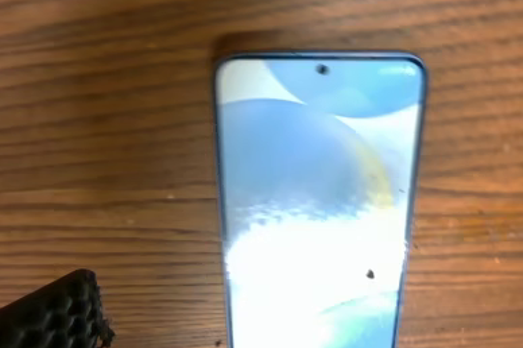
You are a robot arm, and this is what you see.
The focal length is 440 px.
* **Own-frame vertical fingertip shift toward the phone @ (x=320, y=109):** up
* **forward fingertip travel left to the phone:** 2.8 in
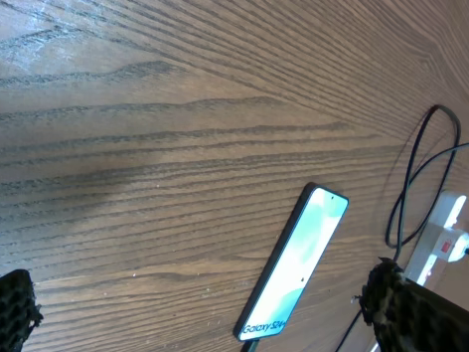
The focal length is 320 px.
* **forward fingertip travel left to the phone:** 6.7 in
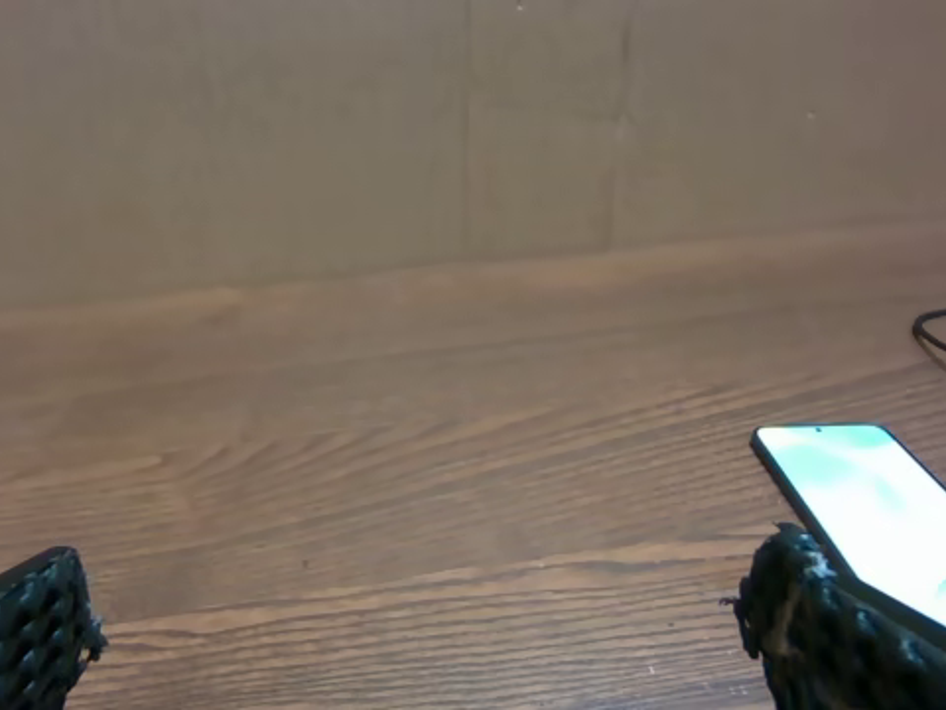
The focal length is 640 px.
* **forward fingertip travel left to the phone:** 6.4 in
